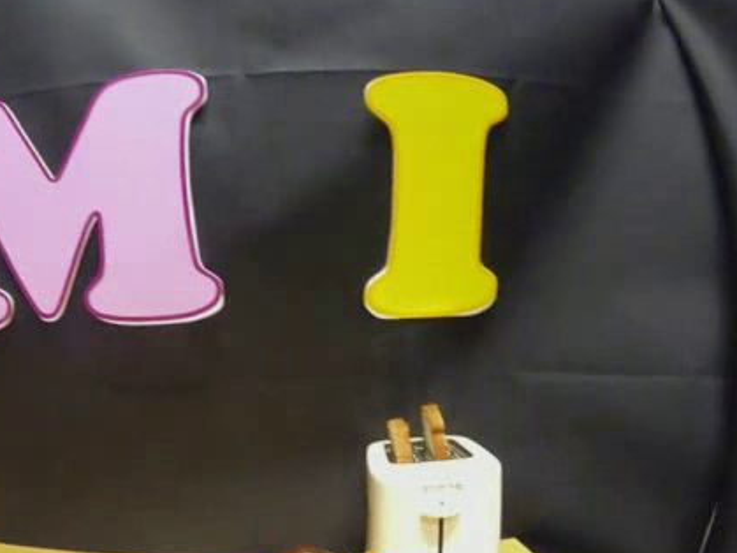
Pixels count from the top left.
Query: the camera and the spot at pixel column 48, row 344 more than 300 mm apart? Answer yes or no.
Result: yes
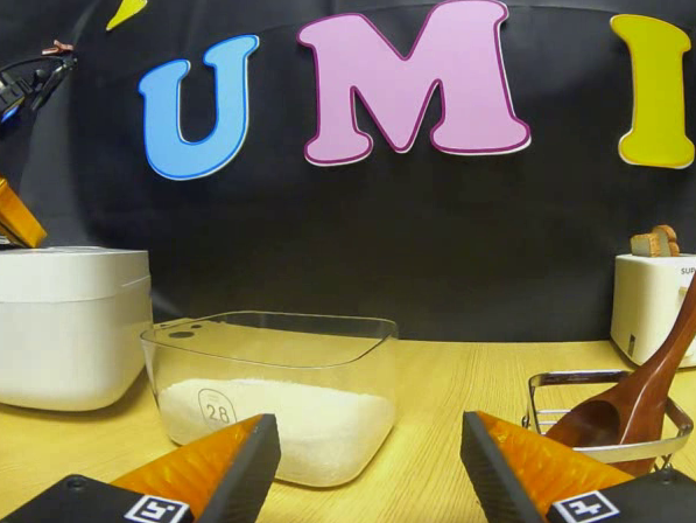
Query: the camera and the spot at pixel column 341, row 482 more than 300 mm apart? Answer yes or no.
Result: no
